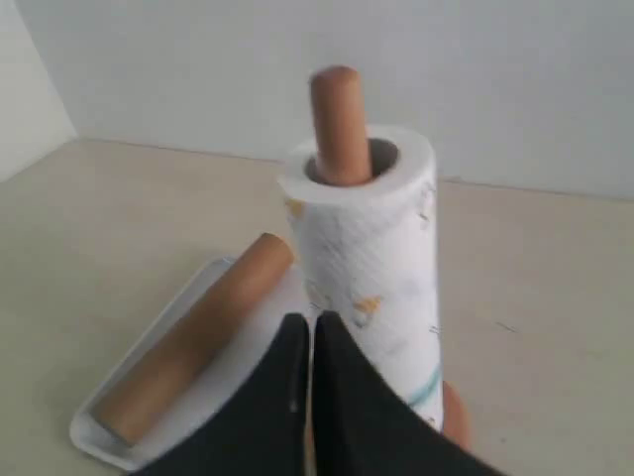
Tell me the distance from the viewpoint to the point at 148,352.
48.2 cm
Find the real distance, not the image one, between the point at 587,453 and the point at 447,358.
13.1 cm
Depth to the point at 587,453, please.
37.2 cm
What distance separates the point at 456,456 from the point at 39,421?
54.6 cm
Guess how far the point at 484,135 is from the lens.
63.4 cm
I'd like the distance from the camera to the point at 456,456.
6.4 cm
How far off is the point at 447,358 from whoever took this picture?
46.5 cm
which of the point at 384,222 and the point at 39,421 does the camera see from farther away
The point at 39,421
